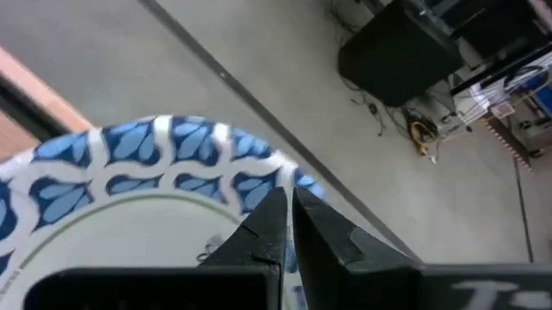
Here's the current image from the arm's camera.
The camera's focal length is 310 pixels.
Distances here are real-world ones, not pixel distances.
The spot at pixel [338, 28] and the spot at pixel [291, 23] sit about 2 ft from each other.
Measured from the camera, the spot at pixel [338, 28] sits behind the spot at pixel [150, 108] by 4 ft.
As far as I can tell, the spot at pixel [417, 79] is 7 ft from the camera.
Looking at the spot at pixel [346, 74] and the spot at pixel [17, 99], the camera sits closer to the spot at pixel [17, 99].
